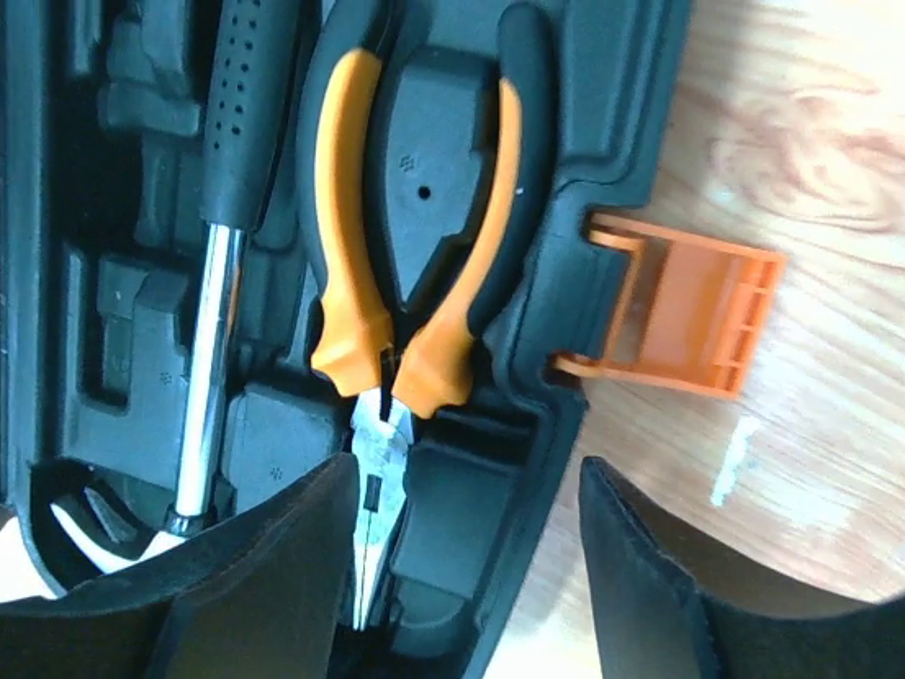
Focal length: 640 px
After a horizontal mirror of the image, is the orange-handled pliers at (431, 380) found to the right or left of the thin screwdriver at (257, 28)? left
If someone accidentally deleted half the image and the part of the tool case at (90, 85) vanished, which half went, right or left? left
Suppose something hits the thin screwdriver at (257, 28) on the side opposite the orange-handled pliers at (431, 380). Does the thin screwdriver at (257, 28) move left or right in the image? right
